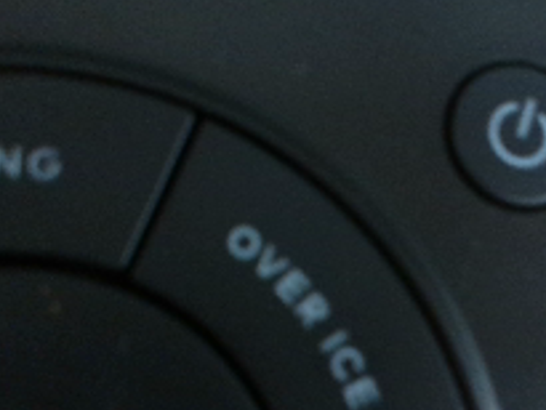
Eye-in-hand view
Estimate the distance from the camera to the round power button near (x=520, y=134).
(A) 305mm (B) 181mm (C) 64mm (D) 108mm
(C)
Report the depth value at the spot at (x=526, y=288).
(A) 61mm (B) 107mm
(A)
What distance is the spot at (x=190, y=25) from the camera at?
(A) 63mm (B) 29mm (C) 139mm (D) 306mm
(A)
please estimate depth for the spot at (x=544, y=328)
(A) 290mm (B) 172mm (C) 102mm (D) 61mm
(D)
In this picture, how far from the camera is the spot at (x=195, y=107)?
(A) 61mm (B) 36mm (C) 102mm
(A)
